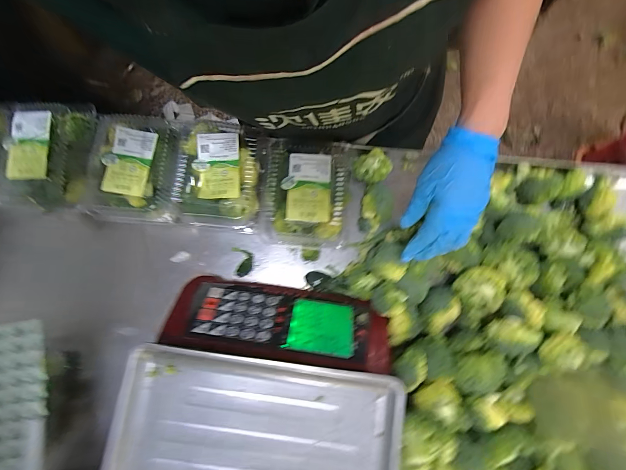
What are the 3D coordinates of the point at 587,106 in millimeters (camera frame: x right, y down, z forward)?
(1286, -604, 1438)

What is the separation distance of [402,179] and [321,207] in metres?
0.20

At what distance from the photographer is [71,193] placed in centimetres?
48.4

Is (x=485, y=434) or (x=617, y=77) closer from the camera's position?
(x=485, y=434)

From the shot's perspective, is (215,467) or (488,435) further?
(488,435)

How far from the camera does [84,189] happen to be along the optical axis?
0.50 m

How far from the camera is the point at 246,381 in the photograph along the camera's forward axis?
389mm

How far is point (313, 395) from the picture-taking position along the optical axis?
38.1 centimetres

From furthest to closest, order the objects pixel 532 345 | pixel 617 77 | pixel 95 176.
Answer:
pixel 617 77 > pixel 95 176 > pixel 532 345

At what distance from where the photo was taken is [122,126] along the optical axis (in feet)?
1.54

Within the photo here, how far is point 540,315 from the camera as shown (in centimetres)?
42.6

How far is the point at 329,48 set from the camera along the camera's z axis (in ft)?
0.78

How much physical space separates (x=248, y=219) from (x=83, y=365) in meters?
0.36

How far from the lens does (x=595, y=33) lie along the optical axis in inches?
58.73

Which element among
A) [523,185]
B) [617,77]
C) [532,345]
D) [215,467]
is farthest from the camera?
[617,77]

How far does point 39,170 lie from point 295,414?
1.639ft

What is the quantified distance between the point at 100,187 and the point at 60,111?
138 mm

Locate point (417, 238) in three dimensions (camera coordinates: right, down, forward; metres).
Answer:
(0.124, 0.004, 0.366)

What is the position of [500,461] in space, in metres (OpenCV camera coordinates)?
(0.242, 0.293, 0.396)

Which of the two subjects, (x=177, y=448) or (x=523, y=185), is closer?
(x=177, y=448)

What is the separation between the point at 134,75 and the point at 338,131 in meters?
1.53

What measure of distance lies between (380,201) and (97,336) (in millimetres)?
534

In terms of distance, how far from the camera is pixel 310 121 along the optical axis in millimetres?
368
